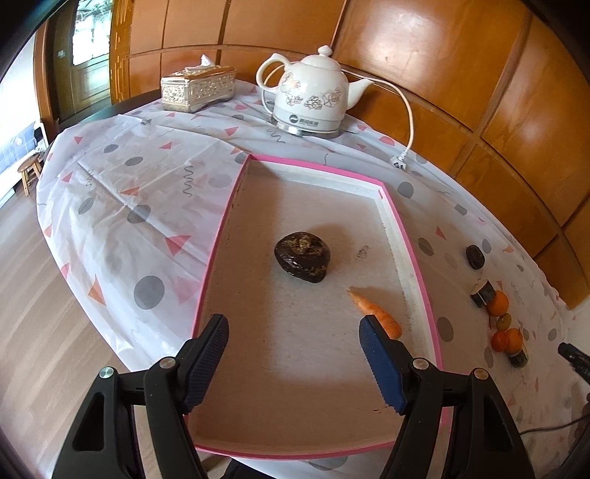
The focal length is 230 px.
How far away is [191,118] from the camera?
1.229 ft

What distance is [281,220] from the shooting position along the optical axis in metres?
0.24

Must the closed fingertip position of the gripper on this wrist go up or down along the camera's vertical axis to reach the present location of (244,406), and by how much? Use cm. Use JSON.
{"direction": "down", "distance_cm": 6.8}

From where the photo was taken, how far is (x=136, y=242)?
0.19 metres

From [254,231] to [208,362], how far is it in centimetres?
15.8

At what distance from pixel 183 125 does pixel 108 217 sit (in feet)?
0.89

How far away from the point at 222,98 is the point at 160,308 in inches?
21.61

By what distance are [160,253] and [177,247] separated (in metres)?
0.02

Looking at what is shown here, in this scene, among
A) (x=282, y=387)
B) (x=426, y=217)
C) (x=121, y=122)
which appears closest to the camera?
(x=282, y=387)

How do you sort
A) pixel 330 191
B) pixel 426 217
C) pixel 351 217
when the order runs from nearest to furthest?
pixel 351 217 → pixel 330 191 → pixel 426 217

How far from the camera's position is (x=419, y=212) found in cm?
32.2

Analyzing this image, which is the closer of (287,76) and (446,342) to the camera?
(446,342)

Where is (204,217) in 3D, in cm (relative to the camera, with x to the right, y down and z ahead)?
(-9.4, -4.1, 22.3)

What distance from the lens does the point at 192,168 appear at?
274 millimetres

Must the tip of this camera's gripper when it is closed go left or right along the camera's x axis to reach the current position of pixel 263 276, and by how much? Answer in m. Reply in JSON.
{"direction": "left", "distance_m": 0.026}

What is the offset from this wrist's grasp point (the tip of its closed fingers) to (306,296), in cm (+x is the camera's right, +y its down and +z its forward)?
(1.2, -0.1, 6.1)

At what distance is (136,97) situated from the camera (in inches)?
18.61

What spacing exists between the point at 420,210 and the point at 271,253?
268 millimetres

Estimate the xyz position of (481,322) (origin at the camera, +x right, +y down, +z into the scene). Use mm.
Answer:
(262, 91, 225)

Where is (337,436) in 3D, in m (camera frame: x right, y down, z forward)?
(0.033, 0.131, 0.124)

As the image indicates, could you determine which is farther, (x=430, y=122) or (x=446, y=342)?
(x=430, y=122)

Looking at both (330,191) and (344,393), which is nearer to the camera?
(344,393)

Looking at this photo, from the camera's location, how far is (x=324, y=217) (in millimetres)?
257

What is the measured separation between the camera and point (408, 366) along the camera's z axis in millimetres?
70

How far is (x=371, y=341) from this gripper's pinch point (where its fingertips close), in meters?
0.05

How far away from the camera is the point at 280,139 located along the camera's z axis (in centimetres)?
35.8

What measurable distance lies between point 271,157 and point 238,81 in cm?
48.8
